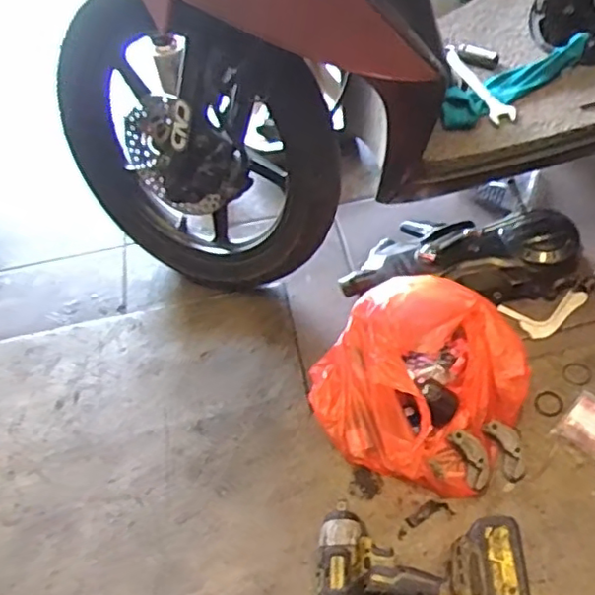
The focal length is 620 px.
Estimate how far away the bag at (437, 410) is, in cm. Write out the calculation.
Edges: (308, 377), (531, 377)
Real size across the view ~ 33.5 cm
Size in pixels = 531 - 308 = 223 px
Depth = focal length * real size / size in pixels = 620 * 33.5 / 223 = 93.1 cm
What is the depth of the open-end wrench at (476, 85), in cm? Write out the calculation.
Edges: (446, 49), (515, 120)
Real size across the view ~ 15.9 cm
Size in pixels = sqrt((515 - 446)**2 + (120 - 49)**2) = 99 px
Depth = focal length * real size / size in pixels = 620 * 15.9 / 99 = 99.6 cm
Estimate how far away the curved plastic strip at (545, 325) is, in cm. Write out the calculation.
Edges: (501, 313), (588, 294)
Real size across the view ~ 15.4 cm
Size in pixels = sqrt((588 - 501)**2 + (313 - 294)**2) = 89 px
Depth = focal length * real size / size in pixels = 620 * 15.4 / 89 = 107.3 cm
